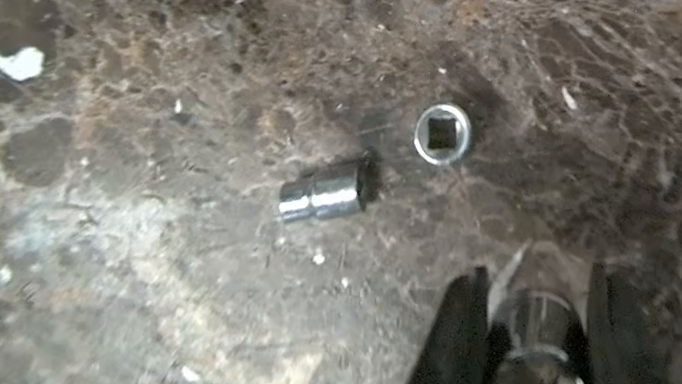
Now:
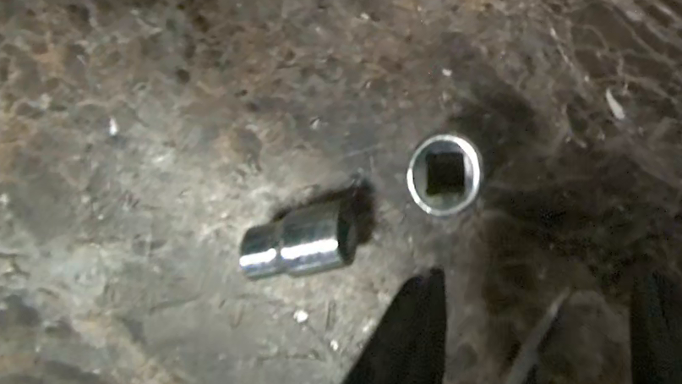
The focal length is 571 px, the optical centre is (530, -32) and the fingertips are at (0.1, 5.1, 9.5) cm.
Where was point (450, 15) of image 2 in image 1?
[446, 28]
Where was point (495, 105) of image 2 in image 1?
[478, 96]
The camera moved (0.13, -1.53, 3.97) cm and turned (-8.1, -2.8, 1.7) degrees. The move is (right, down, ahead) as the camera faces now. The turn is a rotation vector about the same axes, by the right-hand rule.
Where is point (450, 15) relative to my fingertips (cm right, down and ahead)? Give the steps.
Same point in image 1: (446, 28)
Lens distortion: small
With the camera's turn undone = (446, 28) rotated by (8.1, 2.8, -1.7) degrees = (475, -51)
Shift in y = -51 − 15 = -66 px
Pixels from centre = -51 − (-32) = -19 px
Depth = (focal length × move down − pixels from centre × move ahead) / shift = (571 × (-1.53) − (-19) × 3.97) / (-66) = (-873.63 − (-75.43)) / (-66) = -798.2 / (-66) = 12.1 cm
Right of the camera = (x − centre x) × depth / focal length = (450 − 530) × 12.1 / 571 = -1.7 cm
Down from the camera = (y − centre y) × depth / focal length = (15 − (-32)) × 12.1 / 571 = 1.0 cm
From the fingertips = (right, down, depth) − fingertips = (-1.7, 1.0, 12.1) − (0.1, 5.1, 9.5) = (-1.8, -4.1, 2.6) cm
Would closing now pinch that exact spot? no
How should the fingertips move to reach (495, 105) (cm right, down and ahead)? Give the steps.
Same point in image 1: (478, 96)
Lens distortion: small
With the camera's turn undone = (478, 96) rotated by (8.1, 2.8, -1.7) degrees = (509, 14)
Shift in y = 14 − 105 = -91 px
Pixels from centre = 14 − (-32) = 46 px
Depth = (focal length × move down − pixels from centre × move ahead) / shift = (571 × (-1.53) − 46 × 3.97) / (-91) = (-873.63 − 182.62) / (-91) = -1056.25 / (-91) = 11.6 cm
Right of the camera ≈ -0.7 cm
Down from the camera ≈ 2.6 cm
From the fingertips = (right, down, depth) − fingertips = (-0.7, 2.6, 11.6) − (0.1, 5.1, 9.5) = (-0.8, -2.5, 2.1) cm
Would closing now pinch that exact spot? no
